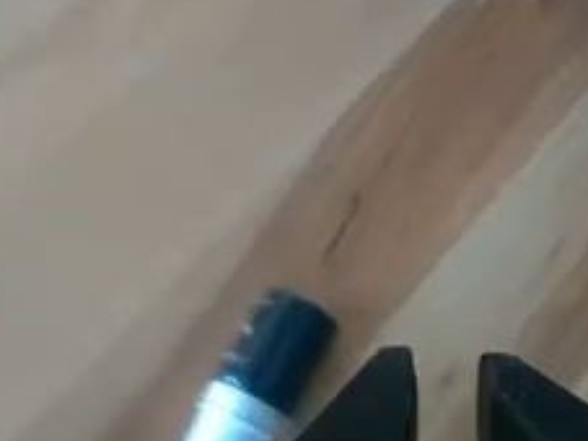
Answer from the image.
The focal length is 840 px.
The depth of pixel x=275, y=40 is 22.6 centimeters.
The distance from pixel x=299, y=351 to pixel x=249, y=312 is 2.0 centimeters.
From pixel x=275, y=40 to pixel x=581, y=242 it is 9.6 centimeters.
The real-world distance between pixel x=120, y=302 and pixel x=475, y=154 is approximately 9.7 centimeters.
Of the two, pixel x=299, y=351 and pixel x=475, y=154, the one nearest the camera is pixel x=299, y=351.
